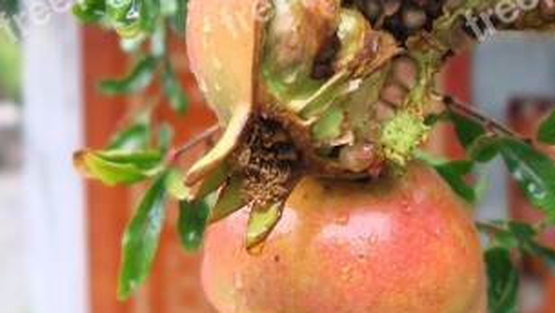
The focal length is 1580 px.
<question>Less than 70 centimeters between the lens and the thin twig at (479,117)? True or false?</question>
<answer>true</answer>
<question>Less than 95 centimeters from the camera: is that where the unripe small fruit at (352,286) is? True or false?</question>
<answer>true</answer>
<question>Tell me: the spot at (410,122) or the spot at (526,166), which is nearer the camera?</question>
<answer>spot at (410,122)</answer>
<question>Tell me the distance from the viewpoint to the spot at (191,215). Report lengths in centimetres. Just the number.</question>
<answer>47.9</answer>
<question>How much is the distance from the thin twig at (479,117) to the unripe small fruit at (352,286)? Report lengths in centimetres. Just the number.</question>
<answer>8.9</answer>
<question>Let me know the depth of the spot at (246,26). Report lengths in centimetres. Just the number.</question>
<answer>34.9</answer>
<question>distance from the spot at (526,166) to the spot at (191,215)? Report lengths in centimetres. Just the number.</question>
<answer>10.3</answer>
